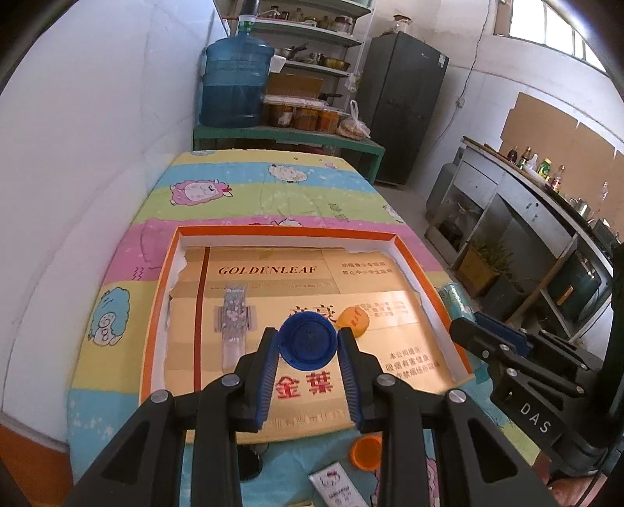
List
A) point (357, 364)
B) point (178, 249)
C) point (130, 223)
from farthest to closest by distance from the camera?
point (130, 223)
point (178, 249)
point (357, 364)

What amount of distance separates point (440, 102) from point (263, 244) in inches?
93.39

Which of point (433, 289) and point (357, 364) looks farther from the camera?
point (433, 289)

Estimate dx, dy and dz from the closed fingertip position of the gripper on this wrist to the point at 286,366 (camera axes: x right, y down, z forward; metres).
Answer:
(-0.020, 0.046, 0.064)

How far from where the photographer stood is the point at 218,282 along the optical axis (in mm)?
243

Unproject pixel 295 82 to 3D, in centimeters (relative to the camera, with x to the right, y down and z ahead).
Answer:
(-5.7, -81.4, 78.5)

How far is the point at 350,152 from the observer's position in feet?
6.719

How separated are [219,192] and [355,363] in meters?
0.396

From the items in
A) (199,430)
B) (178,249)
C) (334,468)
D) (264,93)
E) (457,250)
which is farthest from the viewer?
(457,250)

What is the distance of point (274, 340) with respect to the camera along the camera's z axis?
0.345 feet

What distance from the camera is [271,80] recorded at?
2.466ft

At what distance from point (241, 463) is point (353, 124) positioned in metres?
1.109

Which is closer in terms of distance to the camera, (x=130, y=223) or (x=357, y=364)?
(x=357, y=364)

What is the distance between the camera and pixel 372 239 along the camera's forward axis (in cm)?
32.9

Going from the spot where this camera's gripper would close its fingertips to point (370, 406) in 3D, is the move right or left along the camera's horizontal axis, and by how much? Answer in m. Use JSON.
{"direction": "right", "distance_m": 0.020}

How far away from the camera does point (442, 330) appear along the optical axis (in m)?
0.242

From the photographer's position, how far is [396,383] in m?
0.071

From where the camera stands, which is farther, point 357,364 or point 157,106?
point 157,106

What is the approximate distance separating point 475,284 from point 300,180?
1.175 m

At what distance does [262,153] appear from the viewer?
58.7 cm

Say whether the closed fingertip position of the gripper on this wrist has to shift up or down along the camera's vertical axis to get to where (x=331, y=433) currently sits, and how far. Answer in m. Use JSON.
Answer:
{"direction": "down", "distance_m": 0.092}

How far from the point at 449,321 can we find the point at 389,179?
2.152m

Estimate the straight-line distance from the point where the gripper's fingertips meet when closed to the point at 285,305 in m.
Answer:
0.109

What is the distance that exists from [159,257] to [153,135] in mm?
304

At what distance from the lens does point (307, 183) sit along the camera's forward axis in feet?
1.580

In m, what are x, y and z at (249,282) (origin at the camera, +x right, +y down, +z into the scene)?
(-0.064, 0.010, 0.253)

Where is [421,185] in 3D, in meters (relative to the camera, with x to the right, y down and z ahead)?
(1.097, -0.851, 2.050)
